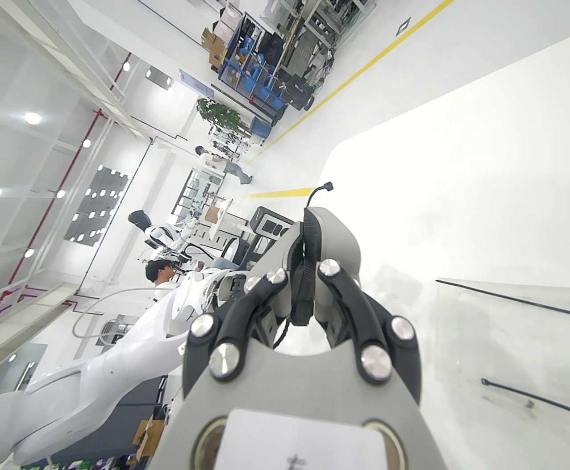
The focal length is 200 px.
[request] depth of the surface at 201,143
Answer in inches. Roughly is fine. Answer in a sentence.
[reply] Seen from the camera, the surface at 201,143 lies at a depth of 219 in.
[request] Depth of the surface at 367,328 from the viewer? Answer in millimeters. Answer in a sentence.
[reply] In camera coordinates, the surface at 367,328 has a depth of 66 mm.
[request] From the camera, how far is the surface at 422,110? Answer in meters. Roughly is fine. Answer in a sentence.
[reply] The surface at 422,110 has a depth from the camera of 0.34 m.
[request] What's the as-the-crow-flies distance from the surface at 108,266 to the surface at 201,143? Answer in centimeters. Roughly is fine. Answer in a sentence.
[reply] The direct distance between the surface at 108,266 and the surface at 201,143 works out to 388 cm.
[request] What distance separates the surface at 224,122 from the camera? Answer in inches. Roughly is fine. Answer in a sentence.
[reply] The surface at 224,122 is at a depth of 198 in.
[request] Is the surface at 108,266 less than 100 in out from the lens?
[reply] No
